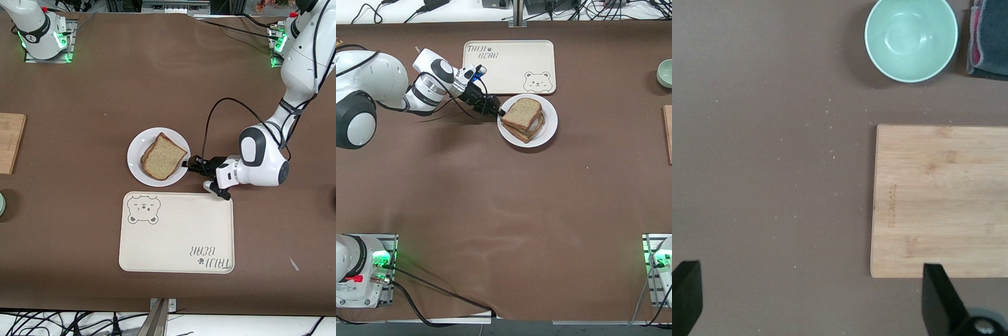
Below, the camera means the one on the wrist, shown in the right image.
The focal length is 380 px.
Figure out the distance from the fingertips to the green bowl located at (911,33).
=> 42.3 centimeters
